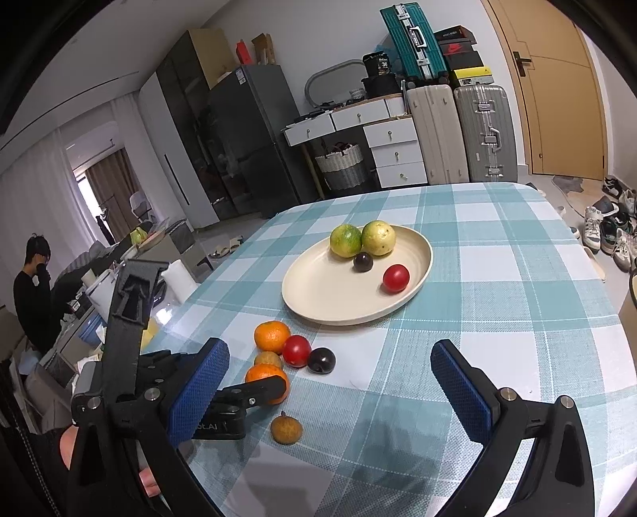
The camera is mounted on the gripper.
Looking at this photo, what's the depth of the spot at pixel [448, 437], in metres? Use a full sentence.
The distance between the lens and the spot at pixel [448, 437] is 0.123 metres.
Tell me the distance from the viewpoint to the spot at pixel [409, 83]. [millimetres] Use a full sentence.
The camera is separated from the spot at pixel [409, 83] by 1091 millimetres.
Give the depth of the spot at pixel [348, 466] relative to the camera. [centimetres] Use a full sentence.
In this image, the depth of the spot at pixel [348, 466] is roughly 13.0 centimetres.
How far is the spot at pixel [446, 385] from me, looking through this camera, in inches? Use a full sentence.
From where the picture was taken, the spot at pixel [446, 385] is about 3.4 inches away.
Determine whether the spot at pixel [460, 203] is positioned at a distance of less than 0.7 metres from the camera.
Yes.
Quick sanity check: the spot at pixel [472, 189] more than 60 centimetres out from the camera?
No.
